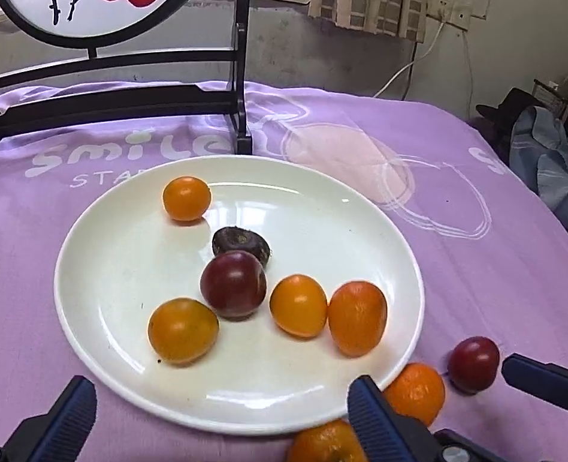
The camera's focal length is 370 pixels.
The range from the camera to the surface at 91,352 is 17.2 cm.
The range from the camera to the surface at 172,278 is 25.5 cm.
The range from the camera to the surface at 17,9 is 30.3 cm.
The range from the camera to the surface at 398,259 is 27.7 cm.
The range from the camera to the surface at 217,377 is 20.0 cm.
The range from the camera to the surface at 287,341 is 22.8 cm.
